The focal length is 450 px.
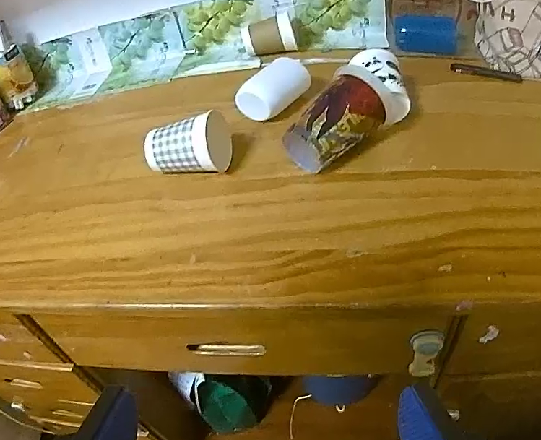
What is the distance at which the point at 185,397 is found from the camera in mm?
840

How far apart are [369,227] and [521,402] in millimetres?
395

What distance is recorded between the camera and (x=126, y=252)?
44.3 cm

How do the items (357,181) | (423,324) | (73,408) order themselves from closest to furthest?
(423,324)
(357,181)
(73,408)

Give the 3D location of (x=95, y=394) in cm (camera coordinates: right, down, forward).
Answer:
(-27.6, 26.8, 62.2)

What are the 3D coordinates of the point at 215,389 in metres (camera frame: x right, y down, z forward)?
(-0.111, 0.336, 0.842)

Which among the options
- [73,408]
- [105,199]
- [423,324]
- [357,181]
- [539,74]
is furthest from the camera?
[73,408]

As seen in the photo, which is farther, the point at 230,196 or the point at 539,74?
the point at 539,74

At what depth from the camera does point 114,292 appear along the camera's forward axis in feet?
1.344

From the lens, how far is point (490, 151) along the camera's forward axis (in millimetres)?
474

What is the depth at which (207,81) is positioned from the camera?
2.255 feet

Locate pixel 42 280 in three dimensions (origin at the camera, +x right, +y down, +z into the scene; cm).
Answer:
(-24.8, 6.1, 43.7)

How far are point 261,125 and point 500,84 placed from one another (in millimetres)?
362

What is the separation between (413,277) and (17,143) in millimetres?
668

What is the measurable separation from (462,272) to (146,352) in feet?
1.146

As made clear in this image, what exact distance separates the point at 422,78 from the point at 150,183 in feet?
1.345

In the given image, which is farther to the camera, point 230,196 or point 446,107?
point 446,107

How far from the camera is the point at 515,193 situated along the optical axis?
0.422m

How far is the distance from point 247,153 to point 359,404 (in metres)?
0.735

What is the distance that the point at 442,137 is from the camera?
0.502 meters

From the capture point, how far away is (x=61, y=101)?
75.5cm

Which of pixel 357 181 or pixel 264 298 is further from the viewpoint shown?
pixel 357 181

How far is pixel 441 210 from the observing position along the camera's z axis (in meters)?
0.420
